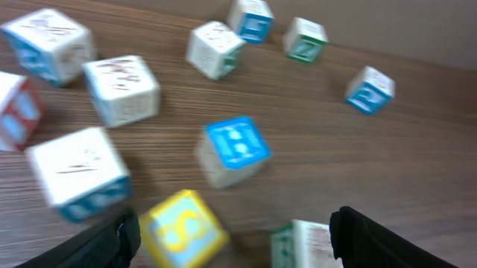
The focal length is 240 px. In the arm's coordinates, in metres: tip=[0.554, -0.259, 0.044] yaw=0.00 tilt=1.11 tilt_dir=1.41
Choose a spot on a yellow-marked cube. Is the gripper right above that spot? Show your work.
Yellow-marked cube: at (182, 231)
Spot straight below the gripper: (222, 232)
Error right in the picture ≈ -0.018 m
Error up in the picture ≈ -0.001 m
Picture right, in the arm's axes = (cos(yaw), sin(yaw)) = (cos(0.00), sin(0.00)) = (1.000, 0.000)
Picture up, in the arm's axes = (-sin(yaw), cos(yaw)) = (0.000, 1.000)
Move = error right × picture right + error up × picture up = -0.018 × (1.000, 0.000) + (-0.001) × (0.000, 1.000) = (-0.018, -0.001) m
Target = tip + move = (0.554, -0.259) + (-0.018, -0.001) = (0.536, -0.260) m
Length of the move = √((-0.018)² + (-0.001)²) = 0.018 m
Lined up (within 0.02 m)? 0.018 < 0.02, so yes
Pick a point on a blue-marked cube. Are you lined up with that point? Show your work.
Blue-marked cube: at (235, 149)
Spot straight below the gripper: (222, 232)
Error right in the picture ≈ 0.005 m
Error up in the picture ≈ 0.046 m
Picture right, in the arm's axes = (cos(yaw), sin(yaw)) = (cos(0.00), sin(0.00)) = (1.000, 0.000)
Picture up, in the arm's axes = (-sin(yaw), cos(yaw)) = (0.000, 1.000)
Move = error right × picture right + error up × picture up = 0.005 × (1.000, 0.000) + 0.046 × (0.000, 1.000) = (0.005, 0.046) m
Target = tip + move = (0.554, -0.259) + (0.005, 0.046) = (0.559, -0.213) m
Length of the move = √(0.005² + 0.046²) = 0.046 m
Lined up (within 0.02 m)? 0.046 ≥ 0.02, so no
